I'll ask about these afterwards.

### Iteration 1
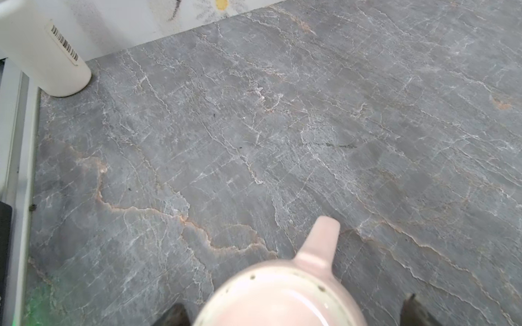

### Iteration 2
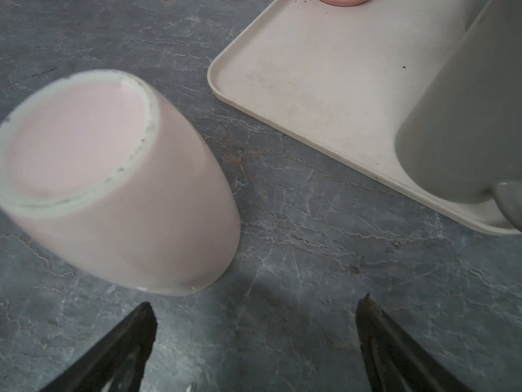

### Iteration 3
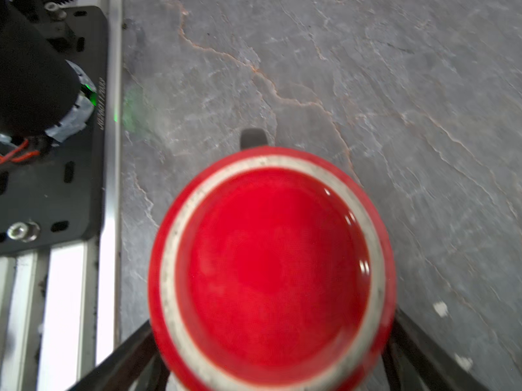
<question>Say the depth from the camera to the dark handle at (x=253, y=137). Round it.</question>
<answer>I'd estimate 18 cm.</answer>
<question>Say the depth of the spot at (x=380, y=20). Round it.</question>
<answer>Maybe 22 cm.</answer>
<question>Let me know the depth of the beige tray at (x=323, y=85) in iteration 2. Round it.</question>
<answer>Depth: 21 cm.</answer>
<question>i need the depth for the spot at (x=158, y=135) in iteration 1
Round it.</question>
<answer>Maybe 26 cm.</answer>
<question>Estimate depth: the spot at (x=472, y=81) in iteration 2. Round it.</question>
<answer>Looks like 11 cm.</answer>
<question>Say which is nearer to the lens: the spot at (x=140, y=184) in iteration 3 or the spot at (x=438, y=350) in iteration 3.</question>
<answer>Going with the spot at (x=438, y=350) in iteration 3.</answer>
